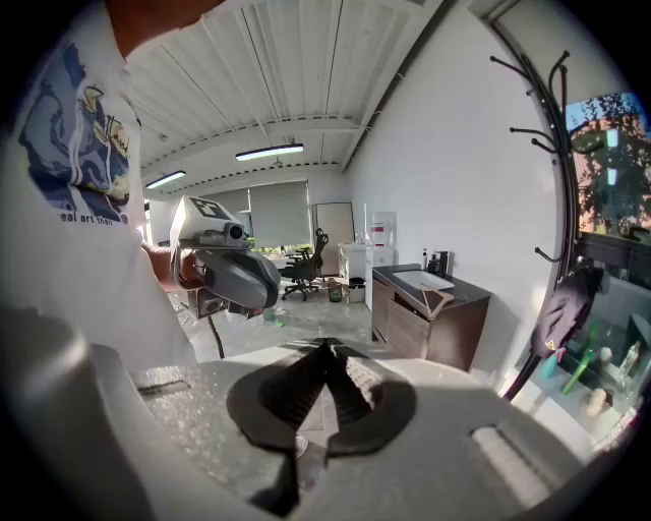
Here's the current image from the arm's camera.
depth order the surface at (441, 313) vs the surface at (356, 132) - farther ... surface at (356, 132)
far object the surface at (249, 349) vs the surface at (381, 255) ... surface at (381, 255)
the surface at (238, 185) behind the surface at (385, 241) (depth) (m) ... 1.61
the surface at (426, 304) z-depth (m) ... 0.62
